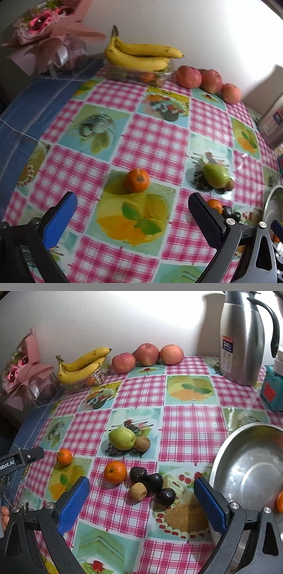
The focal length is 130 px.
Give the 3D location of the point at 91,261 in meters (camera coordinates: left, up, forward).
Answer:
(0.071, -0.175, 0.126)

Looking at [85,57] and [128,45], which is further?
[85,57]

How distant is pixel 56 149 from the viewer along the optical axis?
22.0cm

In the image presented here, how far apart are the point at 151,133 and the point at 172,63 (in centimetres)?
25.3

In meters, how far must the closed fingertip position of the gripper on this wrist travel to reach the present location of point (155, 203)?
0.09

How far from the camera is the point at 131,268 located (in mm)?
129

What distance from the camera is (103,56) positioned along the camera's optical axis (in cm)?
42.2

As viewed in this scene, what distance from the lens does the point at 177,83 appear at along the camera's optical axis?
37.9cm

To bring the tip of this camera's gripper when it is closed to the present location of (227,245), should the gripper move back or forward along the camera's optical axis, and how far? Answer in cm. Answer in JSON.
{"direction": "back", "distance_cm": 8.4}

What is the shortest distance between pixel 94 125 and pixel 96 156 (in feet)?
0.23

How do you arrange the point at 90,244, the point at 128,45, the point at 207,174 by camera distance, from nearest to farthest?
the point at 90,244
the point at 207,174
the point at 128,45

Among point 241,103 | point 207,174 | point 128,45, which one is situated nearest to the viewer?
point 207,174

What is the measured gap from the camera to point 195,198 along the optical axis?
3.68 inches

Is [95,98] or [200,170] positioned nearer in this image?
[200,170]

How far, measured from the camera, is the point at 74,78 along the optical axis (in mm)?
352

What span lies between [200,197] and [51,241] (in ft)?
0.36

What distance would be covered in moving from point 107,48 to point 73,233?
0.42m

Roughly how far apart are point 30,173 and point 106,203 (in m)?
0.16

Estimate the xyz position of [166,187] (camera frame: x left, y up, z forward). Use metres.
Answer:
(-0.042, -0.075, 0.207)

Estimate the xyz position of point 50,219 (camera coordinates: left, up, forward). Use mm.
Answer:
(56, -47, 58)

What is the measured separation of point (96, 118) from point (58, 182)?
14.8 centimetres

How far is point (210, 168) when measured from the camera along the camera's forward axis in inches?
7.99

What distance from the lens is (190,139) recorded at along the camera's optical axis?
0.26 metres

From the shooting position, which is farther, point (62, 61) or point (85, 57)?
point (85, 57)

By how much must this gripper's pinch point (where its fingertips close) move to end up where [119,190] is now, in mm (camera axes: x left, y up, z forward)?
(25, -30, 70)

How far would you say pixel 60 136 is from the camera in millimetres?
235

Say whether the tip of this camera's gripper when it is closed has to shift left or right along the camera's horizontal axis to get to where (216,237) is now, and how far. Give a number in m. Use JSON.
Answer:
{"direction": "right", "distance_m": 0.057}
